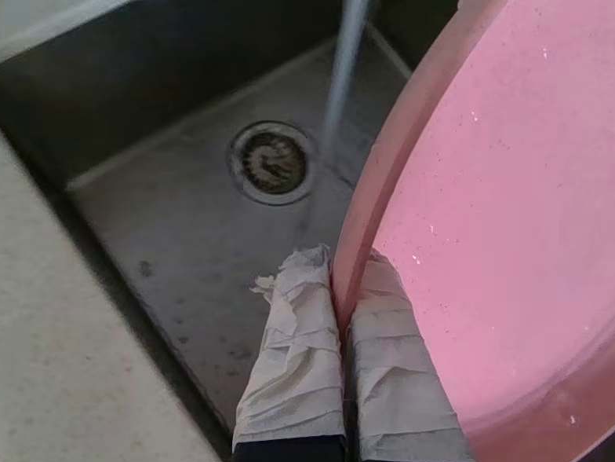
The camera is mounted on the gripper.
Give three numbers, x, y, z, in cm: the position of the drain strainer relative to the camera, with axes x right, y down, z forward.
-1.2, -17.2, 63.5
